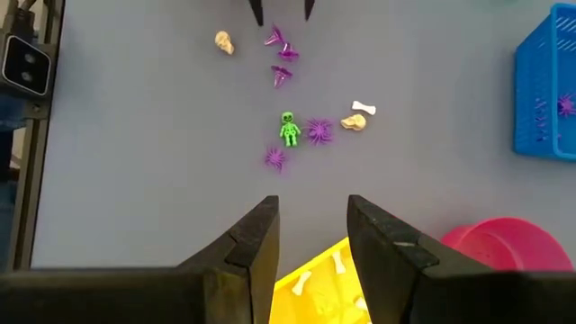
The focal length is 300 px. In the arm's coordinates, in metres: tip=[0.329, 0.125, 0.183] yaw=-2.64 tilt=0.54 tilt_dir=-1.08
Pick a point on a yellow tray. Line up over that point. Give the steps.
Yellow tray: at (328, 302)
Going straight down, the gripper lands at: (298, 212)
Gap right in the picture ~ 0.029 m
Gap up in the picture ~ -0.085 m
Picture right, in the arm's axes = (cos(yaw), sin(yaw)) = (cos(-2.64), sin(-2.64)) = (-0.877, -0.481)
Picture up, in the arm's axes = (-sin(yaw), cos(yaw)) = (0.481, -0.877)
Move = gap right * picture right + gap up * picture up = 0.029 * (-0.877, -0.481) + (-0.085) * (0.481, -0.877) = (-0.066, 0.061) m
Target = tip + move = (0.329, 0.125) + (-0.066, 0.061) = (0.263, 0.186) m
Distance to move = sqrt((-0.066)**2 + 0.061**2) = 0.090 m
Lined up already (within 0.02 m)? 0.090 >= 0.02, so no
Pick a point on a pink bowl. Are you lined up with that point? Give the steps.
Pink bowl: at (507, 243)
Going straight down, the gripper lands at: (298, 212)
Gap right in the picture ~ 0.211 m
Gap up in the picture ~ -0.031 m
Picture right, in the arm's axes = (cos(yaw), sin(yaw)) = (cos(-2.64), sin(-2.64)) = (-0.877, -0.481)
Picture up, in the arm's axes = (-sin(yaw), cos(yaw)) = (0.481, -0.877)
Move = gap right * picture right + gap up * picture up = 0.211 * (-0.877, -0.481) + (-0.031) * (0.481, -0.877) = (-0.200, -0.074) m
Target = tip + move = (0.329, 0.125) + (-0.200, -0.074) = (0.129, 0.051) m
Distance to move = sqrt((-0.200)**2 + (-0.074)**2) = 0.213 m
Lined up (within 0.02 m)? 0.213 >= 0.02, so no
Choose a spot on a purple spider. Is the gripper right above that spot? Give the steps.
Purple spider: at (319, 126)
Going straight down, the gripper lands at: (298, 212)
Gap right in the picture ~ 0.021 m
Gap up in the picture ~ 0.086 m
Picture right, in the arm's axes = (cos(yaw), sin(yaw)) = (cos(-2.64), sin(-2.64)) = (-0.877, -0.481)
Picture up, in the arm's axes = (-sin(yaw), cos(yaw)) = (0.481, -0.877)
Move = gap right * picture right + gap up * picture up = 0.021 * (-0.877, -0.481) + 0.086 * (0.481, -0.877) = (0.023, -0.086) m
Target = tip + move = (0.329, 0.125) + (0.023, -0.086) = (0.352, 0.039) m
Distance to move = sqrt(0.023**2 + (-0.086)**2) = 0.089 m
Lined up (within 0.02 m)? 0.089 >= 0.02, so no
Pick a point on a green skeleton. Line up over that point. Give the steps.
Green skeleton: at (291, 131)
Going straight down, the gripper lands at: (298, 212)
Gap right in the picture ~ -0.007 m
Gap up in the picture ~ 0.079 m
Picture right, in the arm's axes = (cos(yaw), sin(yaw)) = (cos(-2.64), sin(-2.64)) = (-0.877, -0.481)
Picture up, in the arm's axes = (-sin(yaw), cos(yaw)) = (0.481, -0.877)
Move = gap right * picture right + gap up * picture up = -0.007 * (-0.877, -0.481) + 0.079 * (0.481, -0.877) = (0.044, -0.066) m
Target = tip + move = (0.329, 0.125) + (0.044, -0.066) = (0.373, 0.059) m
Distance to move = sqrt(0.044**2 + (-0.066)**2) = 0.079 m
Lined up already (within 0.02 m)? 0.079 >= 0.02, so no
